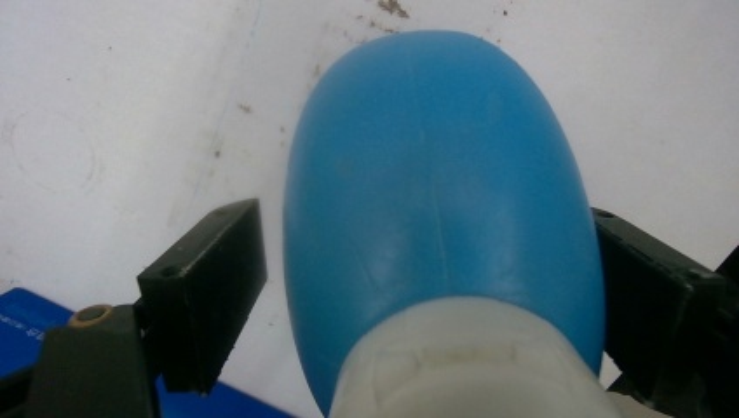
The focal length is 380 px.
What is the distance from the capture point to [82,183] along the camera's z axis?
231mm

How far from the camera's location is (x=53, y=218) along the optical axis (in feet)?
0.783

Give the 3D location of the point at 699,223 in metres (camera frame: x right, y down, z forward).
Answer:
(0.190, 0.008, 0.216)

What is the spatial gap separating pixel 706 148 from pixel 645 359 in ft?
0.641

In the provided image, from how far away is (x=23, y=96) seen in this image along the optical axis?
217mm

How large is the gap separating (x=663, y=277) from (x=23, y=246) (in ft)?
1.089

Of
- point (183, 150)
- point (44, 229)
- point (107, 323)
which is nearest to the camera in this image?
point (107, 323)

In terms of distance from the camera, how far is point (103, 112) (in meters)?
0.217

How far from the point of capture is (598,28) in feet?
0.622

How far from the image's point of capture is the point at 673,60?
0.191 meters

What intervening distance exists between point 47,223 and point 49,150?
0.160 ft

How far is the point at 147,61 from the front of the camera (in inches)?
8.16

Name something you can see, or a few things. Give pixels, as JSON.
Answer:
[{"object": "bottle", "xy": [441, 201]}]

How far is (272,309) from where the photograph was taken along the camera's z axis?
0.249 metres

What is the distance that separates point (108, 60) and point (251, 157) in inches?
3.68

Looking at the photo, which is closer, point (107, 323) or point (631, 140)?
point (107, 323)

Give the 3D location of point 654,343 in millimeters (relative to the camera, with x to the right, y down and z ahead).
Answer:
(52, 25, 69)

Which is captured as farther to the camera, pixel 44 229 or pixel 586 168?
pixel 44 229
